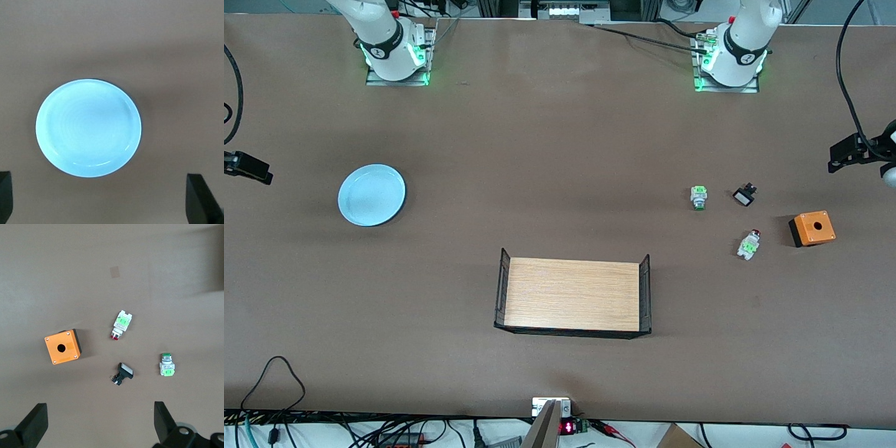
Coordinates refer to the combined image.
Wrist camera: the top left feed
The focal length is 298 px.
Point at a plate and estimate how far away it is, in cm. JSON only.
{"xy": [90, 129], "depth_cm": 53.7}
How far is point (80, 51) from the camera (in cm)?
51.0
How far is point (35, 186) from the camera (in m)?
0.56
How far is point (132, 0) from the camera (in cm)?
49.5
